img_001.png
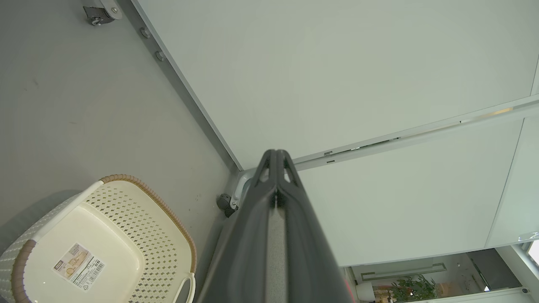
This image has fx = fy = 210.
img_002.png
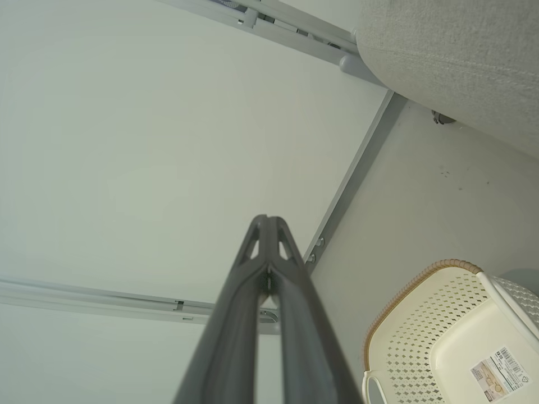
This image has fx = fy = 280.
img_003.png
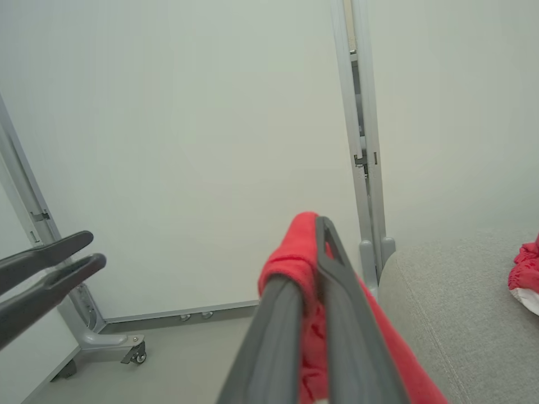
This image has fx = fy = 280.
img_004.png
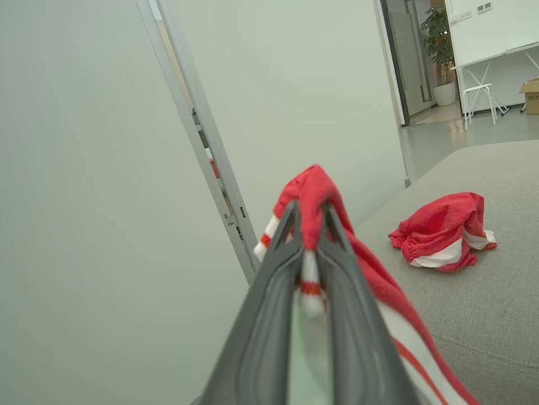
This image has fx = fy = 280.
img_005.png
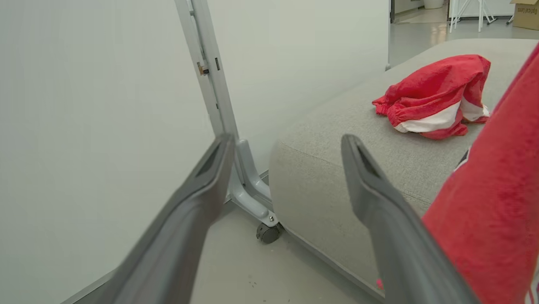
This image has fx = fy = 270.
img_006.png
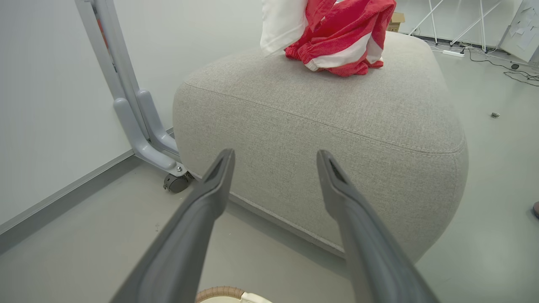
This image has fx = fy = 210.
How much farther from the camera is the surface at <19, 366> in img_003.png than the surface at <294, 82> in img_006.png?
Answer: 0.396 m
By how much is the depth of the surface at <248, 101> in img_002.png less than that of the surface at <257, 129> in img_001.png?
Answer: 0.129 m
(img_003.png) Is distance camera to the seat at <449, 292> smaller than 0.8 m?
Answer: Yes
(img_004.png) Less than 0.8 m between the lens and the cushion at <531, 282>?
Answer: Yes
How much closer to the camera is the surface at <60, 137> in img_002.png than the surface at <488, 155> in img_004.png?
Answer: 0.209 m
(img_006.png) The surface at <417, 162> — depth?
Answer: 0.255 m
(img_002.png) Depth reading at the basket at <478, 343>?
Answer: 0.470 m
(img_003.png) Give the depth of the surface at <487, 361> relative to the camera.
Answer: 0.265 m
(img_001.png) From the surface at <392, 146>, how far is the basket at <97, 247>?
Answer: 0.990 m
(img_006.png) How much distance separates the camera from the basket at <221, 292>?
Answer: 0.267 m
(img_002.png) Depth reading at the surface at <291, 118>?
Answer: 0.757 m
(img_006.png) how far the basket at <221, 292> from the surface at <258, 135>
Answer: 0.227 m
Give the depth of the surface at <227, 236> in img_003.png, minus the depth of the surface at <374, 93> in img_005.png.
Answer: 0.227 m
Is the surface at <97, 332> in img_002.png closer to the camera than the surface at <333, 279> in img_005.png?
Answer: No
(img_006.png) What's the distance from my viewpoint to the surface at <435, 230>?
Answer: 0.279 m
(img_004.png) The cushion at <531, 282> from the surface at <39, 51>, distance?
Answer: 0.989 m
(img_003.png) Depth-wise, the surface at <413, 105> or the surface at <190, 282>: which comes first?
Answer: The surface at <413, 105>
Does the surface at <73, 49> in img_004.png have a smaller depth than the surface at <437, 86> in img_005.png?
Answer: No
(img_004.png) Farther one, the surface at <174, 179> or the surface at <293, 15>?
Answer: The surface at <293, 15>
